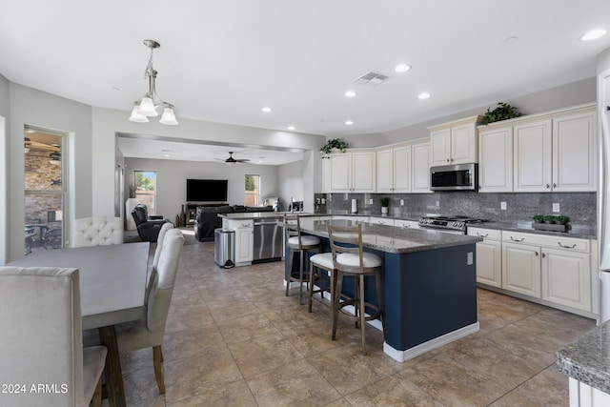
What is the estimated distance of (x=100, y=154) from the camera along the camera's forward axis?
4.38 m

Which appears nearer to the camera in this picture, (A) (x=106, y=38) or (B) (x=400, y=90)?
(A) (x=106, y=38)

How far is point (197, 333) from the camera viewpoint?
2.69m

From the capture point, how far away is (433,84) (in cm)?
353

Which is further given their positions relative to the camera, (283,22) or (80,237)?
(80,237)

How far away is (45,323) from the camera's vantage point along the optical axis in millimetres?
979

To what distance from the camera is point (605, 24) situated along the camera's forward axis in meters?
2.28

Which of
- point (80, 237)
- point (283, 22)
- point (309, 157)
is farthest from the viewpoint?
point (309, 157)

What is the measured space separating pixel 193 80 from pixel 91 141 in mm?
2133

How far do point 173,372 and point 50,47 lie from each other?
3.01 m

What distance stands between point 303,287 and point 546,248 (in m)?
2.86

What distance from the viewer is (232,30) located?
7.83 feet

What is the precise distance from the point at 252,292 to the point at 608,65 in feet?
14.1

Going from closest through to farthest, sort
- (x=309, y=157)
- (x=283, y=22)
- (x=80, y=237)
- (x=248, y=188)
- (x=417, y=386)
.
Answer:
(x=417, y=386)
(x=283, y=22)
(x=80, y=237)
(x=309, y=157)
(x=248, y=188)

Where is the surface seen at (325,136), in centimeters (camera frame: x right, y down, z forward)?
(45, -148, 646)

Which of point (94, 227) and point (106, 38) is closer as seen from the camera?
point (106, 38)

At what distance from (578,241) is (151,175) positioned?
11.3m

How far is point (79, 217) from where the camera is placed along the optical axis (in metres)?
4.17

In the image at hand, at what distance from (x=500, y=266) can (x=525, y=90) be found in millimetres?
2266

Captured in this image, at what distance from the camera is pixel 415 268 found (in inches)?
90.3

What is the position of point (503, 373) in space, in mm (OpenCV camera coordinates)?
(1409, 1203, 2070)

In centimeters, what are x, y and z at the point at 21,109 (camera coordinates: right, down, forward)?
(-336, -112, 346)

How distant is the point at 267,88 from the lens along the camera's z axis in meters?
3.65
